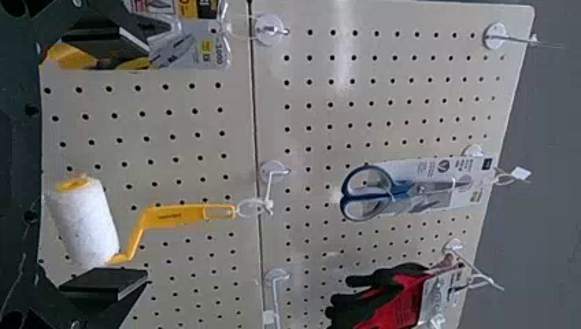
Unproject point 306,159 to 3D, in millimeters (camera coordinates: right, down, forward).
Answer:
(21, -5, 402)

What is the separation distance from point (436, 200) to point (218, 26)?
1.043 ft

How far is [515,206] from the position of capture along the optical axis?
1.177 metres

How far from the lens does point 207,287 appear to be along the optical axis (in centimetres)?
43.3

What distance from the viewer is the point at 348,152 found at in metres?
0.413

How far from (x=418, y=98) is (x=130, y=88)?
36.4cm

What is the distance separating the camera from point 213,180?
38.1cm

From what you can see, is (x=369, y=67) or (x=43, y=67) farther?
(x=369, y=67)

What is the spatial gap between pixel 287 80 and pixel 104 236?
0.254 m

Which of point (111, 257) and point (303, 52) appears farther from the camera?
point (303, 52)

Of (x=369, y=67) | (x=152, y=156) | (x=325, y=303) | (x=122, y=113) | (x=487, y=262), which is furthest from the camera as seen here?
(x=487, y=262)

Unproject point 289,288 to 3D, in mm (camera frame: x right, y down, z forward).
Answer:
(-2, 199, 471)

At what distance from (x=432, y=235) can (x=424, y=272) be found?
10.4 cm

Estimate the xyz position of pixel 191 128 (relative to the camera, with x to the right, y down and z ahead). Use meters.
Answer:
(-0.119, -0.042, 0.353)

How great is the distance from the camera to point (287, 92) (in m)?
0.366

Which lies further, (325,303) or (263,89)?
(325,303)

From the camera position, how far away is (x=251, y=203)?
0.315 meters

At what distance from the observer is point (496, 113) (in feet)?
1.488

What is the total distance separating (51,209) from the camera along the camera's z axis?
0.247 meters

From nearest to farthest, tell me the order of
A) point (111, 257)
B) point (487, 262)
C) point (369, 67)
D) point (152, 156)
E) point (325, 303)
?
point (111, 257) → point (152, 156) → point (369, 67) → point (325, 303) → point (487, 262)

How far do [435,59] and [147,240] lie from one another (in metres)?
0.453

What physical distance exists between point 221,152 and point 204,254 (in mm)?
150

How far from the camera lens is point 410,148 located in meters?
0.436
